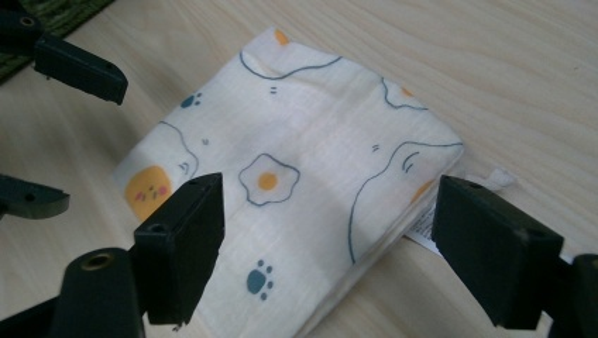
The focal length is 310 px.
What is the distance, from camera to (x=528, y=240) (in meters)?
0.06

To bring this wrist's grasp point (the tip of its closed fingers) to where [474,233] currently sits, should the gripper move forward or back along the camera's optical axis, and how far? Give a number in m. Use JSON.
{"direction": "back", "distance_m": 0.034}

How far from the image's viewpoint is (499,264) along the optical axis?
7.0cm

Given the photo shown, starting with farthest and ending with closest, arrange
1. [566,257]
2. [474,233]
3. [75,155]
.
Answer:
1. [75,155]
2. [566,257]
3. [474,233]

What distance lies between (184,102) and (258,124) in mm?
56

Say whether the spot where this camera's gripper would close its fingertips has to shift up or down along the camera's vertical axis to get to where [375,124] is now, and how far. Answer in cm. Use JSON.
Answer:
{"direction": "up", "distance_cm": 3.0}

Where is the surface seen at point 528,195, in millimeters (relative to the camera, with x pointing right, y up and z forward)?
(111, -13, 147)

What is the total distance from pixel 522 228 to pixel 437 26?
16.7 centimetres

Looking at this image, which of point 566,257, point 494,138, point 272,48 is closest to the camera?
point 566,257

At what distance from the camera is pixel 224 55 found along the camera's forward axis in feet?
0.71

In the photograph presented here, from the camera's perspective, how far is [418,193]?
14.0 cm

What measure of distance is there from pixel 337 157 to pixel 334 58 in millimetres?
56

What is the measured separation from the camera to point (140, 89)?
0.22 m

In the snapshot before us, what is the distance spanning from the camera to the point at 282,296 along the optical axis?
0.459 ft

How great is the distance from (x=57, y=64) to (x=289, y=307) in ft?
0.55

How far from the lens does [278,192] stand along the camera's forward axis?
0.528 ft

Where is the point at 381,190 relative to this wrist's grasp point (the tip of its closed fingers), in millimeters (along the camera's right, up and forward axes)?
(31, -4, 33)

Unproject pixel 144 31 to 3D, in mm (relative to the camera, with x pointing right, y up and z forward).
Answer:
(-123, 110, 243)

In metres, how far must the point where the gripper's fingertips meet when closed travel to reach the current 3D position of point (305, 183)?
0.05

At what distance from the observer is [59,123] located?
22.7cm

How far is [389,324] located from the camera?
14.1cm

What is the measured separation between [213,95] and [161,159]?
0.166ft

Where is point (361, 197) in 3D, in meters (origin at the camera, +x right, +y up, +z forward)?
(0.030, -0.014, 0.147)

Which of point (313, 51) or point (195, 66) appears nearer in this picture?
point (313, 51)

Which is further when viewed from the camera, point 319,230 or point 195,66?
point 195,66

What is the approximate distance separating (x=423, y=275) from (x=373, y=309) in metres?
0.03

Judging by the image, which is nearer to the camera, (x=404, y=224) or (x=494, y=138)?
(x=404, y=224)
